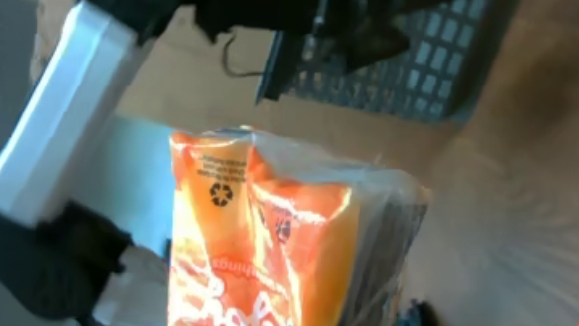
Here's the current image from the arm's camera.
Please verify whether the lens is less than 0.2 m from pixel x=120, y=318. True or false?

false

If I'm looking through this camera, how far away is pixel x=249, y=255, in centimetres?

10.8 cm

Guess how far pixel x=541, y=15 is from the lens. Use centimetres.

59.3 cm

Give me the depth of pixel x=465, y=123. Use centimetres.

71.2 cm

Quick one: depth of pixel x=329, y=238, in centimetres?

9.0 cm

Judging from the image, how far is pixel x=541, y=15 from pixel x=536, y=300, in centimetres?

33.9 cm

